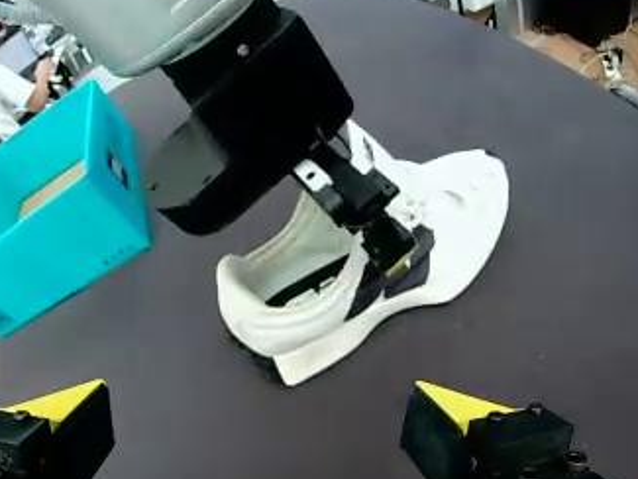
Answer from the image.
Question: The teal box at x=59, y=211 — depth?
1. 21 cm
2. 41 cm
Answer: 2

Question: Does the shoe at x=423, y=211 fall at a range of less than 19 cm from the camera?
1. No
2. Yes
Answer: 1

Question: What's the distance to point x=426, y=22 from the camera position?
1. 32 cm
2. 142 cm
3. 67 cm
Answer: 3

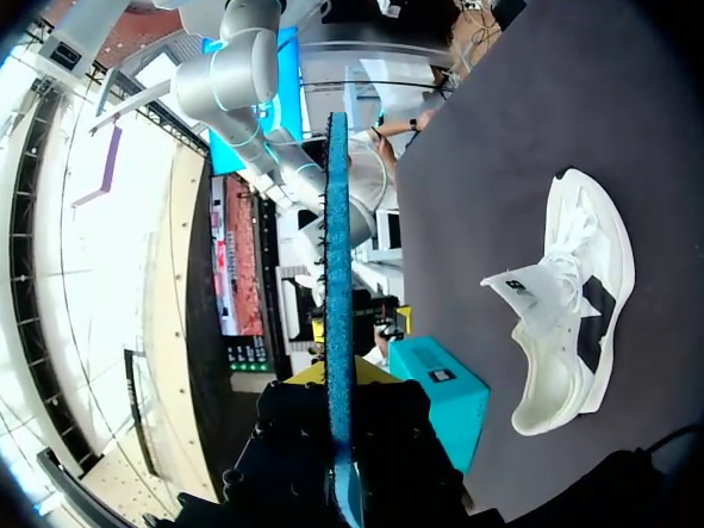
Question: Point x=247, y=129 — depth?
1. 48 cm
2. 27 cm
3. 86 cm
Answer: 1

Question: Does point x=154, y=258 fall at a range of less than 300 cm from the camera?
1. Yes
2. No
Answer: 2

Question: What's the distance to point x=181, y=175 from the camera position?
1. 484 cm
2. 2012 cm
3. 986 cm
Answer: 1

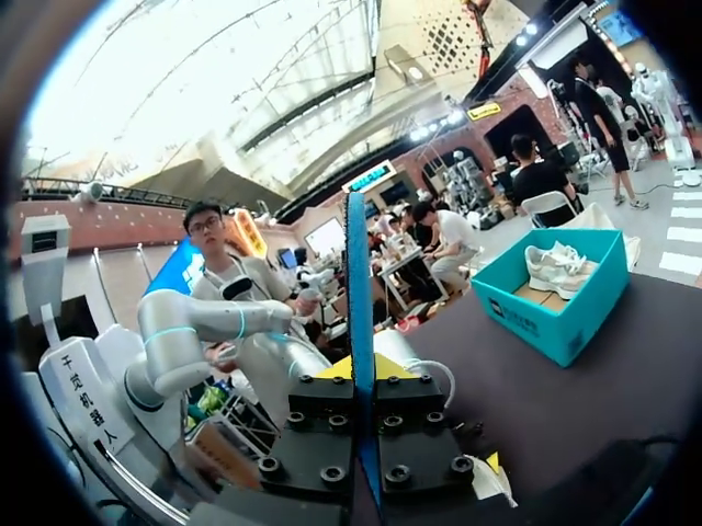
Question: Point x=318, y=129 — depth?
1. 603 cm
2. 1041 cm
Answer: 1

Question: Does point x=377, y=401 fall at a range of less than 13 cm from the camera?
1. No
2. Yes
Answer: 2

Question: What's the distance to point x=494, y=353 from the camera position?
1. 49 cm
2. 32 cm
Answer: 1

